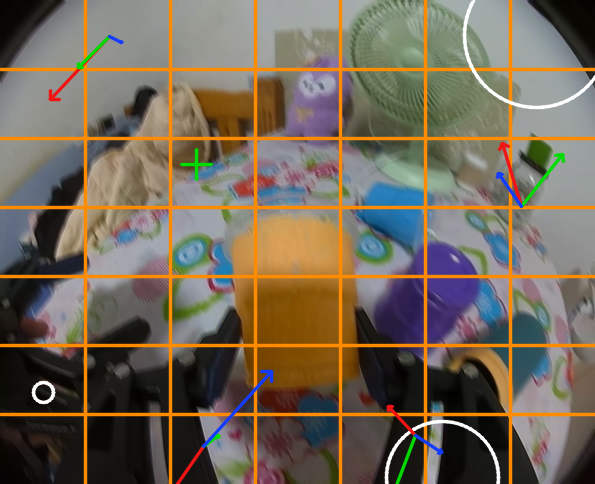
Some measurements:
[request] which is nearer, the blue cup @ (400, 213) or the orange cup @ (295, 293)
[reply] The orange cup.
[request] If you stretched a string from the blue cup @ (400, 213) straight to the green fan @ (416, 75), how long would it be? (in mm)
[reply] Roughly 201 mm.
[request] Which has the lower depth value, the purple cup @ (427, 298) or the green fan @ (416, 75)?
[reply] The purple cup.
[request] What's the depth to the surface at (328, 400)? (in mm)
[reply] Roughly 143 mm.
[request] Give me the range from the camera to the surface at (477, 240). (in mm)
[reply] Roughly 264 mm.
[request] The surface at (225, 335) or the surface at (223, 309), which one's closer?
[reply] The surface at (225, 335).
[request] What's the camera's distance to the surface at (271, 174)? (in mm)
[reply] Roughly 365 mm.
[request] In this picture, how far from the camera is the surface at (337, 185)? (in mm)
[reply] Roughly 340 mm.
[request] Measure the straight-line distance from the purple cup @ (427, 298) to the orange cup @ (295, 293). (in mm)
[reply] Roughly 85 mm.
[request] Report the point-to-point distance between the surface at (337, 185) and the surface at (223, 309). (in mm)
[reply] Roughly 250 mm.
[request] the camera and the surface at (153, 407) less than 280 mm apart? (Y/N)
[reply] Y.
